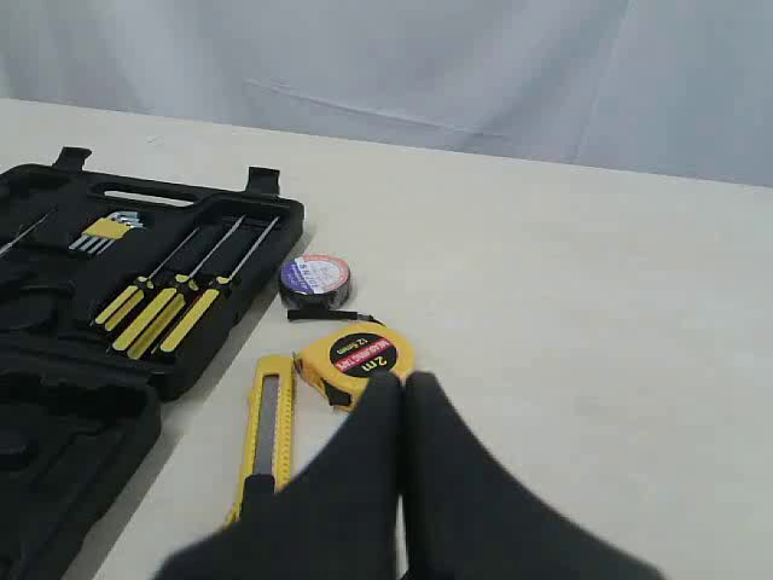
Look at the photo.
Operator: Quick one: in the image, is the small tape roll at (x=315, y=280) right of the black toolbox at (x=79, y=404) or left of it?
(A) right
(B) left
Robot: A
Operator: In the photo, is the black toolbox at (x=79, y=404) right or left of the round yellow tape measure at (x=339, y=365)?
(A) left
(B) right
Robot: A
Operator: With respect to the image's vertical axis, is the black toolbox at (x=79, y=404) displaced down or up from the small tape roll?
(A) down
(B) up
Robot: A
Operator: Is the small tape roll less wide than 96mm?
(A) Yes
(B) No
Robot: A
